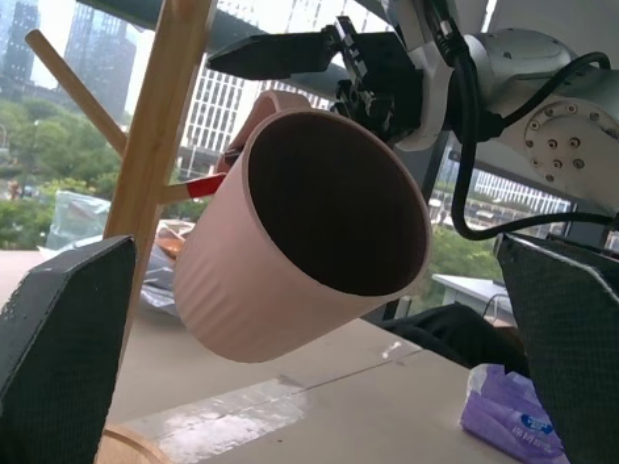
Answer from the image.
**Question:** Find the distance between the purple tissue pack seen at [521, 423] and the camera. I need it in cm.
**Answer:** From the viewpoint of this photo, the purple tissue pack seen at [521, 423] is 48.9cm away.

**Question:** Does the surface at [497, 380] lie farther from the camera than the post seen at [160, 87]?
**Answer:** yes

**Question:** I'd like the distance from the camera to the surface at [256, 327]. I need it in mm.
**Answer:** From the lens, the surface at [256, 327] is about 195mm away.

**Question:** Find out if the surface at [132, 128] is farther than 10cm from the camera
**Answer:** yes

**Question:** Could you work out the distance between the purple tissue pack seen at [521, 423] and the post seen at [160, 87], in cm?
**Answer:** The purple tissue pack seen at [521, 423] and the post seen at [160, 87] sit about 44.2cm from each other.

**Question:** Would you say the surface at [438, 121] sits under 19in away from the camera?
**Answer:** yes

